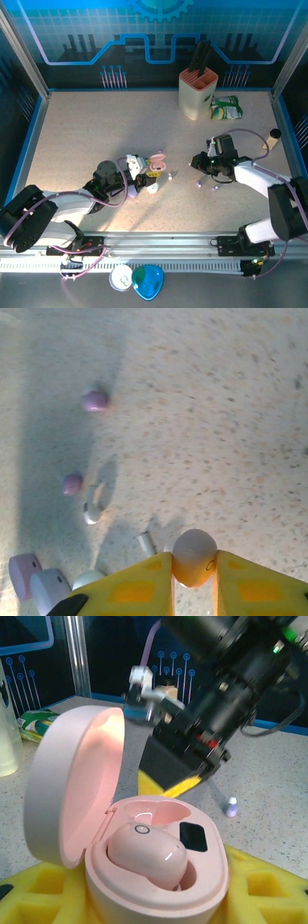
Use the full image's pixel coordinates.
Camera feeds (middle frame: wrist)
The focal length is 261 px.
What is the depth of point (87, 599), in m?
0.061
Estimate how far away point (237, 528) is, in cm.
14.3
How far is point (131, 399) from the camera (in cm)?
19.1
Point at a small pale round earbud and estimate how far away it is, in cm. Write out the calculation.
Position in the image: (194, 554)
Endpoints: (194, 529), (194, 587)
Apparent span = 587 - 529 = 58 px
Actual span ~ 1.9 cm
Depth = focal length * actual span / apparent span = 261 * 1.9 / 58 = 8.5 cm
